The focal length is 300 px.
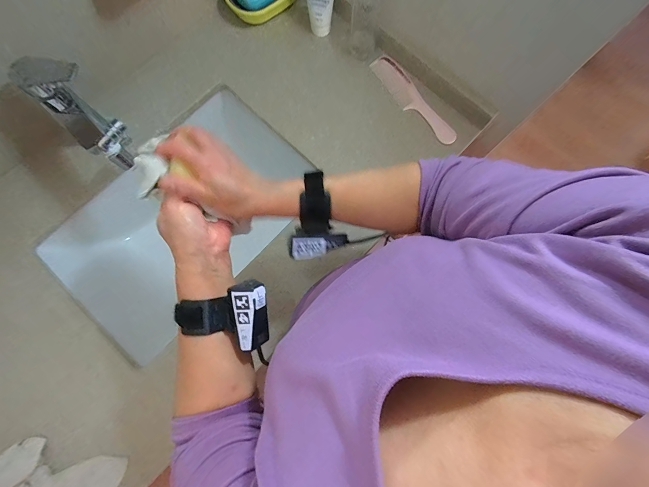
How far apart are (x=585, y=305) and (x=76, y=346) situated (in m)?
0.641

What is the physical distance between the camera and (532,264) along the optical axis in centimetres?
16.8

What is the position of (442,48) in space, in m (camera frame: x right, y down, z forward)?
(0.194, -0.320, 0.494)

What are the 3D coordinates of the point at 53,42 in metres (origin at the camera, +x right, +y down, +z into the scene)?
(-0.412, -0.305, 0.465)

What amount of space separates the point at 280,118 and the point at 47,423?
620 millimetres

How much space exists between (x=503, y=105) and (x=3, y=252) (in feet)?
2.851

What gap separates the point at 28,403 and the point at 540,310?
2.250ft

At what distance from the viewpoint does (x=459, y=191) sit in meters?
0.271

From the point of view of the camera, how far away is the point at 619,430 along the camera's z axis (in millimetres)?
114

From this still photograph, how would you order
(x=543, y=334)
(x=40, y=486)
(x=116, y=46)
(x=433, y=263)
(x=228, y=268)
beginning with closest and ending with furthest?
(x=543, y=334) < (x=433, y=263) < (x=228, y=268) < (x=40, y=486) < (x=116, y=46)

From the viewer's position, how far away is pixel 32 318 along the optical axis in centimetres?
49.5

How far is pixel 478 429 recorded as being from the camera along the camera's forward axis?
140 millimetres

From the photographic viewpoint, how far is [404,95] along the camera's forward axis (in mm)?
571

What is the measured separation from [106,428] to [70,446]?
0.178 ft

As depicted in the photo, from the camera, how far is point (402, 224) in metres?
0.332

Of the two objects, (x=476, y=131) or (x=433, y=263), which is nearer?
(x=433, y=263)

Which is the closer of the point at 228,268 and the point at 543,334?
the point at 543,334

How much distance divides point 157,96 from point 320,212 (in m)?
0.468

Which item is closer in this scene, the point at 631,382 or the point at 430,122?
the point at 631,382

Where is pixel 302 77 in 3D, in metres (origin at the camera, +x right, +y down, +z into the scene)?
(-0.044, -0.322, 0.589)

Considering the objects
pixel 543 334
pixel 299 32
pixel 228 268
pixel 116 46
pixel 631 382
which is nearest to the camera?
pixel 631 382

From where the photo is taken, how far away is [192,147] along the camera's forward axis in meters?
0.330

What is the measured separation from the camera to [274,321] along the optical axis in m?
0.485
